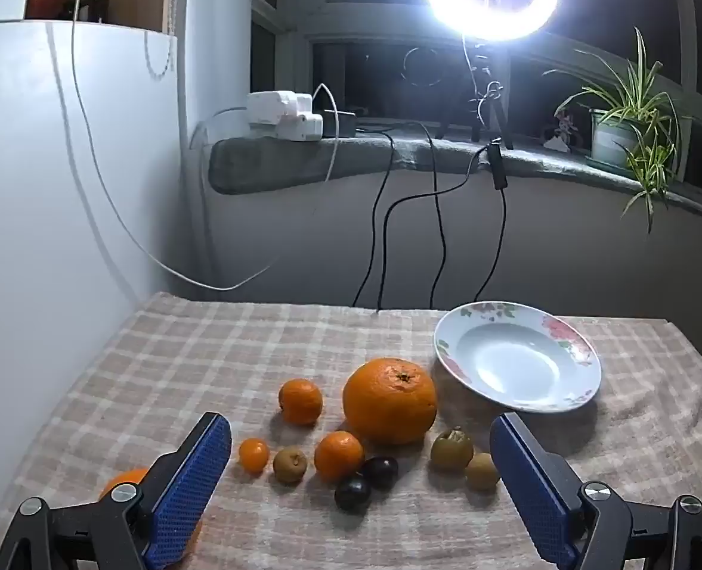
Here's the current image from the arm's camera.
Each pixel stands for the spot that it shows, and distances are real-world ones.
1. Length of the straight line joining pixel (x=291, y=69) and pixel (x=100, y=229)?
around 99.0 centimeters
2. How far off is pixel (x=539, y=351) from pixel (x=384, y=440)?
around 21.8 centimeters
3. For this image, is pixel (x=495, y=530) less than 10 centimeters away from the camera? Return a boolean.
false
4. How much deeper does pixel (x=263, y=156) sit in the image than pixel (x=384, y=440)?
around 27.5 centimeters
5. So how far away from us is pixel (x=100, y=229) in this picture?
around 36.5 centimeters
